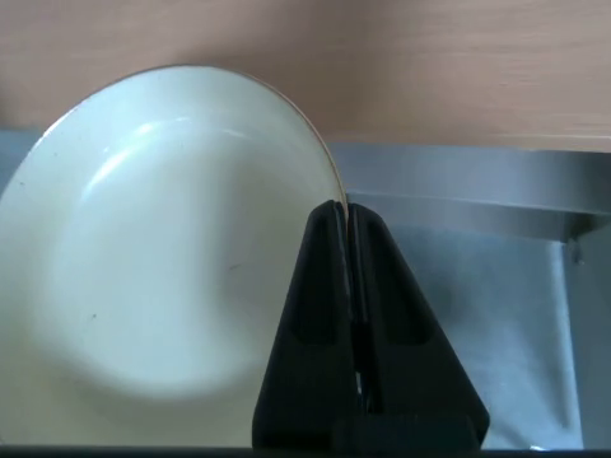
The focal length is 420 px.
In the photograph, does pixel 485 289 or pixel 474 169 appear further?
pixel 485 289

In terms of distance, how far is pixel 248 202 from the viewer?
6.72 inches

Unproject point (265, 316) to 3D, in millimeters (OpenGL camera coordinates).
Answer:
(-15, -34, -162)

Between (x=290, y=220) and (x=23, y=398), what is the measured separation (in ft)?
0.395

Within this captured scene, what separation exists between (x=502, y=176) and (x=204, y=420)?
493 millimetres

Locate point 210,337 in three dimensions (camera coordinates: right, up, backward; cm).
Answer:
(-3.8, -4.4, -16.8)

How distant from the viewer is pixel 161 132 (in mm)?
183

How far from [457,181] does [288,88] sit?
0.381 metres

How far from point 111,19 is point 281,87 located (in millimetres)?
166

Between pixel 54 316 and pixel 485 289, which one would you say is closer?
pixel 54 316

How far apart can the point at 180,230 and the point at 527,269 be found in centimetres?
85.2

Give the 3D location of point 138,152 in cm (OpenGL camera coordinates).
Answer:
(-7.5, 3.4, -18.7)

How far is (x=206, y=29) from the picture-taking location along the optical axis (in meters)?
0.271

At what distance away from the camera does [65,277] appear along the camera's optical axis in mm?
183

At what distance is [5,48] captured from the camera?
0.353m

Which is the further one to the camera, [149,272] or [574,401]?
[574,401]

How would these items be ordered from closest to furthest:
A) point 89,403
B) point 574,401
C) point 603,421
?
point 89,403 → point 603,421 → point 574,401

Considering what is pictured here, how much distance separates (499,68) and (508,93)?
0.047 ft

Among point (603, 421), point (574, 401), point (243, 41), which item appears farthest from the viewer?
point (574, 401)

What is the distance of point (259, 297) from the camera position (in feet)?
0.540

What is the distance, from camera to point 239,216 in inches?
6.76

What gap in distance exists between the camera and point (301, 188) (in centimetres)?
15.9

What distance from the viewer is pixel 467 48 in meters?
0.204
